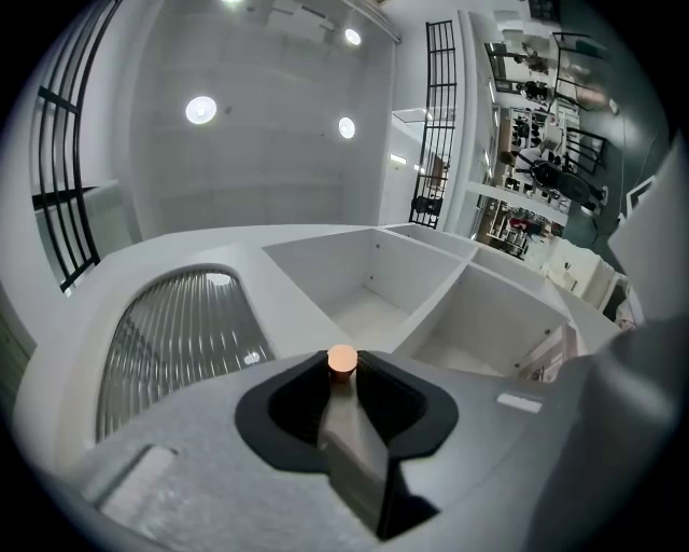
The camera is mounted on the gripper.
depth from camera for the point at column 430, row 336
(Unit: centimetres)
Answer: 44.6 centimetres
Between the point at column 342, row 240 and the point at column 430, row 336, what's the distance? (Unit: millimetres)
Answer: 400 millimetres
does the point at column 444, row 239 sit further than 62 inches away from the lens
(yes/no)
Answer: no
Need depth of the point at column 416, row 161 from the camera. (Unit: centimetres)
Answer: 545.3 centimetres
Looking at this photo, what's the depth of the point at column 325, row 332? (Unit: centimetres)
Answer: 13.8 centimetres
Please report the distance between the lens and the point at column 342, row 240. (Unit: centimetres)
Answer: 49.0 centimetres
